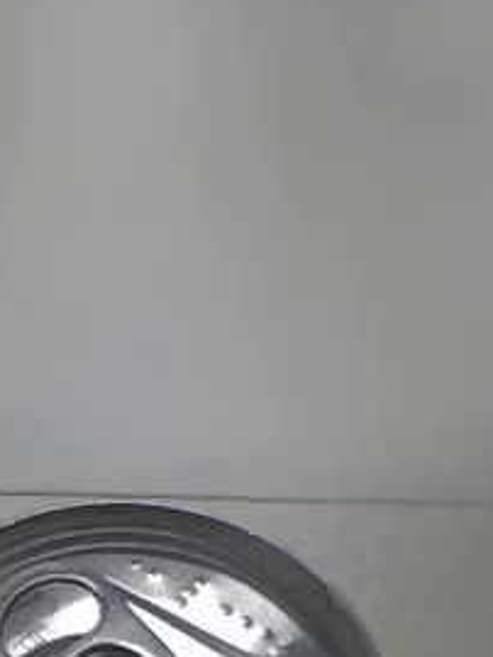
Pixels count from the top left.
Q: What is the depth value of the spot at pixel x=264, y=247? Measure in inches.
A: 14.1 inches
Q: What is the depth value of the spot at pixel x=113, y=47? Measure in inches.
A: 19.0 inches
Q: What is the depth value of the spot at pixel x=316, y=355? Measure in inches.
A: 12.3 inches
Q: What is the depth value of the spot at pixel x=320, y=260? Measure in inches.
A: 14.1 inches
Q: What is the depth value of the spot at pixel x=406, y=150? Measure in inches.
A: 17.1 inches
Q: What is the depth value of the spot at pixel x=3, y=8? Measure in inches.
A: 20.0 inches
